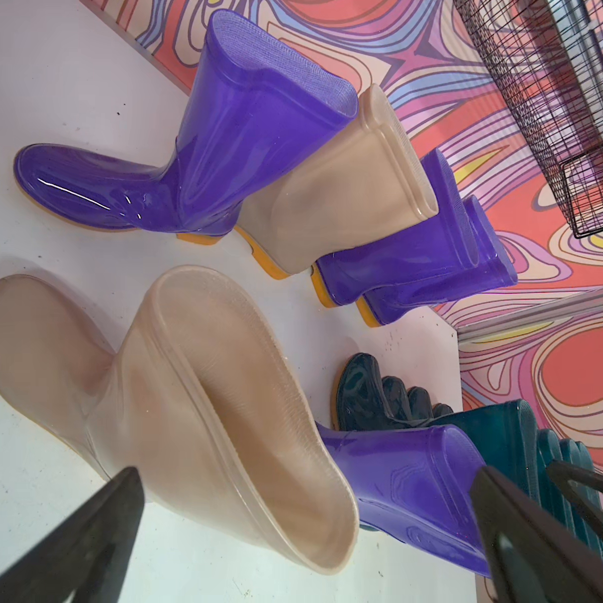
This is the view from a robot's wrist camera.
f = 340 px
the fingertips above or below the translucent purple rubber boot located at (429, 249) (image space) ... Below.
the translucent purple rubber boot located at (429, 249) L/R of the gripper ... Right.
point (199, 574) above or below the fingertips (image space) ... Below.
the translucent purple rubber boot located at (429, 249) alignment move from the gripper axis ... 0.171 m right and 0.067 m down.
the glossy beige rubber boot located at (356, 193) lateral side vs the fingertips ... Right.
